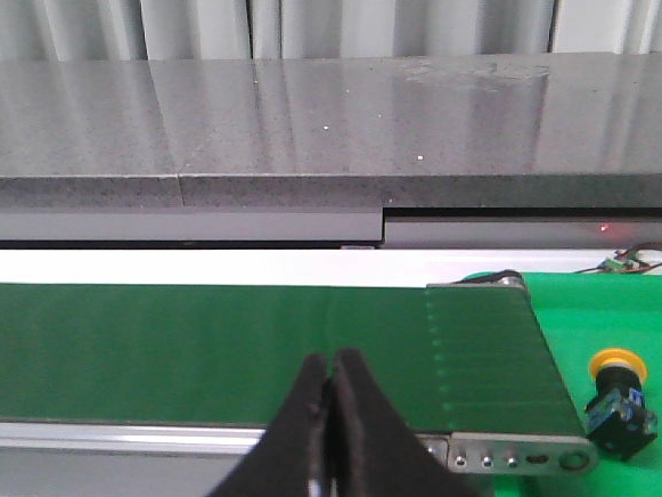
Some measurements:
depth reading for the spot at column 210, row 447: 0.340 meters
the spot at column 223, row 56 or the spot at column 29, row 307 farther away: the spot at column 223, row 56
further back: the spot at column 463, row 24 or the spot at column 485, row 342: the spot at column 463, row 24
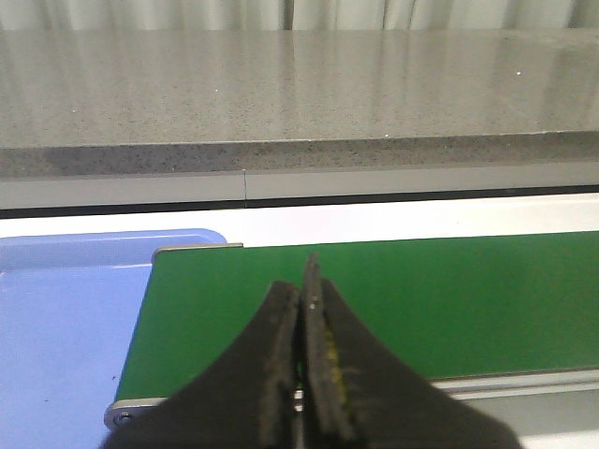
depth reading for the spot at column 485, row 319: 0.340 meters
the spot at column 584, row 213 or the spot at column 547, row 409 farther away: the spot at column 584, row 213
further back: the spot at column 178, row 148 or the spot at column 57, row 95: the spot at column 57, row 95
